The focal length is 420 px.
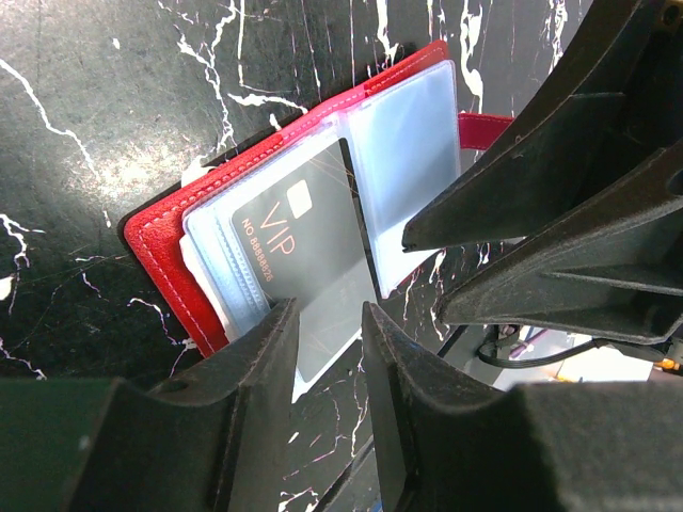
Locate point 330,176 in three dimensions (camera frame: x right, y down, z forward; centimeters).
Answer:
(-0.1, -3.0, 15.2)

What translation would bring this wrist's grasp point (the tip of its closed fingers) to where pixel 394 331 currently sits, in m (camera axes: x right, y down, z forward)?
(0.018, 0.001, -0.038)

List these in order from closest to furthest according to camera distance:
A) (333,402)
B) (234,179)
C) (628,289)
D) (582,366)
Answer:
(234,179)
(628,289)
(333,402)
(582,366)

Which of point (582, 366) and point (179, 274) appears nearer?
point (179, 274)

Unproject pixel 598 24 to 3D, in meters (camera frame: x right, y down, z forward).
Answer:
(0.094, -0.084, 0.147)

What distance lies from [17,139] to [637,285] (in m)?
0.18

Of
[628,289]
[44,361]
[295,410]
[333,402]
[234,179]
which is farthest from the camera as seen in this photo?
[333,402]

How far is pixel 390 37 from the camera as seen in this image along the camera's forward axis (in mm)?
171

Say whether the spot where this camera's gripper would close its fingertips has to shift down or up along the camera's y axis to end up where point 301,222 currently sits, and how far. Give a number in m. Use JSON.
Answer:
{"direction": "up", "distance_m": 0.031}

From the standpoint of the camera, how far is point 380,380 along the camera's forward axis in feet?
0.33

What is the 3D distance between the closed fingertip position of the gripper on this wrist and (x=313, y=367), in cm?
3.7

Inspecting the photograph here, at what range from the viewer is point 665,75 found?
5.56 inches

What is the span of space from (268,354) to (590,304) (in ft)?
0.41

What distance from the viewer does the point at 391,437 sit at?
84mm

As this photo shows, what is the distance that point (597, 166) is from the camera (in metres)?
0.17

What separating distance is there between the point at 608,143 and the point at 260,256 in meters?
0.14

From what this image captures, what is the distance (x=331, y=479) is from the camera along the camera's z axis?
0.24m

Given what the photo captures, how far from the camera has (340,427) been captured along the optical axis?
22.9cm

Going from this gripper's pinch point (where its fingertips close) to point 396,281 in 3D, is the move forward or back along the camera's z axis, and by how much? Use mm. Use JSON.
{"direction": "forward", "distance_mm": 58}

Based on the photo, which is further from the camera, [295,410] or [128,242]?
[295,410]

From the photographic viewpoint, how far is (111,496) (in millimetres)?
34

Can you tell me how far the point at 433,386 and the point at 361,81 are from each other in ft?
0.43

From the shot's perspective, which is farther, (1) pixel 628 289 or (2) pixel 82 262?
(1) pixel 628 289

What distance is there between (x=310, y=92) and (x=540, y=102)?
0.291 feet

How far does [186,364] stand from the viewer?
0.459 ft

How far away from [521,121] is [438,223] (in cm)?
5.1

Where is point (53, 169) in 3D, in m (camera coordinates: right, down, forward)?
(-0.065, -0.021, 0.096)
